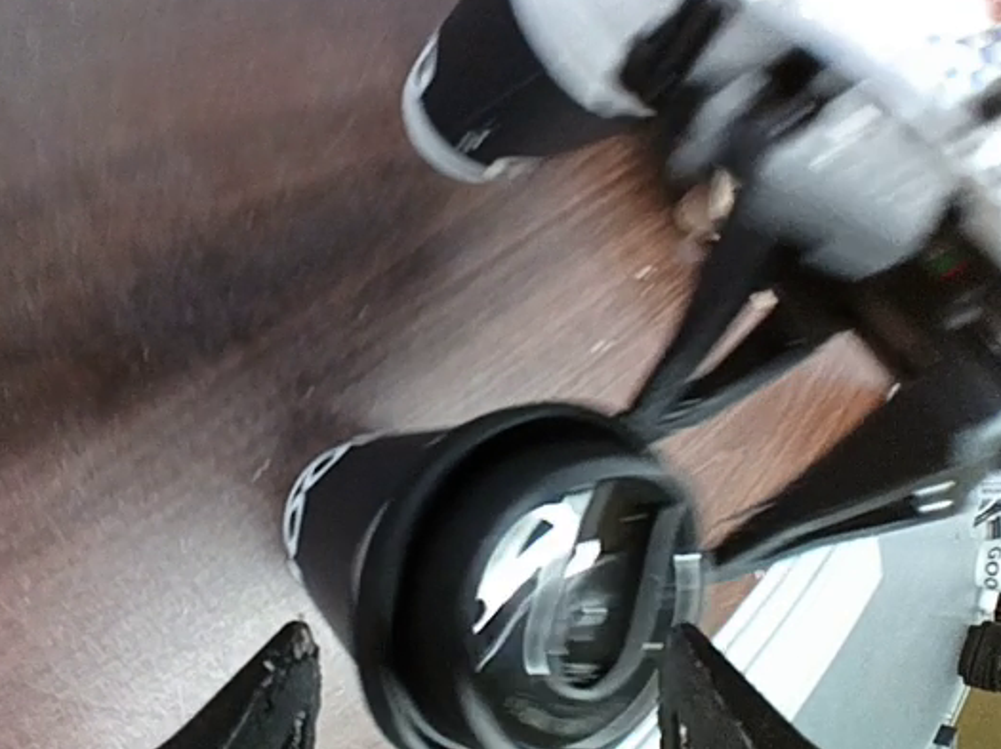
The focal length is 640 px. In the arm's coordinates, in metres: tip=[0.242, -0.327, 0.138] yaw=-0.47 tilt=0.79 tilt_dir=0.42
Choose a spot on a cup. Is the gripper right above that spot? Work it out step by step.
Cup: pixel (515, 603)
Spot straight below the gripper: (462, 643)
Gap right in the image ~ 0.012 m
Gap up in the image ~ 0.006 m
Image right, in the arm's axes = (cos(yaw), sin(yaw)) = (cos(-0.47), sin(-0.47)) = (0.892, -0.453)
Image up, in the arm's axes = (-sin(yaw), cos(yaw)) = (0.453, 0.892)
Move = gap right * image right + gap up * image up = 0.012 * (0.892, -0.453) + 0.006 * (0.453, 0.892) = (0.013, 0.000) m
Goal = tip + move = (0.242, -0.327) + (0.013, 0.000) = (0.255, -0.327) m
Length of the move = sqrt(0.013**2 + 0.000**2) = 0.013 m
Lined up (within 0.02 m)? 0.013 < 0.02, so yes
